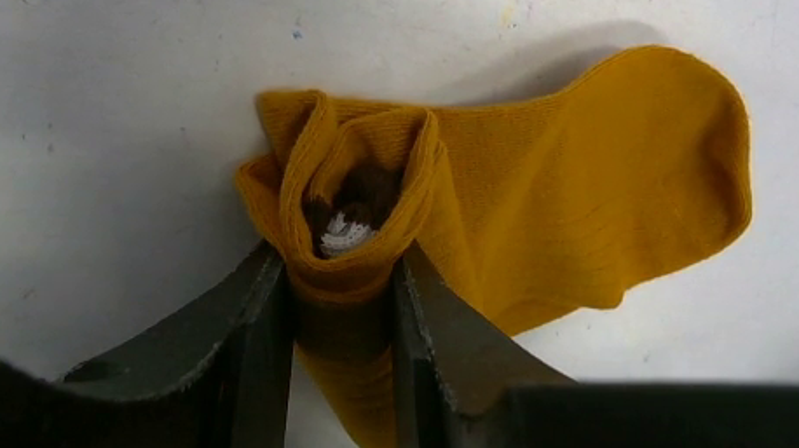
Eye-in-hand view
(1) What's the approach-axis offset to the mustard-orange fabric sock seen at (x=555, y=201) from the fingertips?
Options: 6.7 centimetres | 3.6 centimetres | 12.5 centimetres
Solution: 3.6 centimetres
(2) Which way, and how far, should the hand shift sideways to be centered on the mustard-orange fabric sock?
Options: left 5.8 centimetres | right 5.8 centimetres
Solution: right 5.8 centimetres
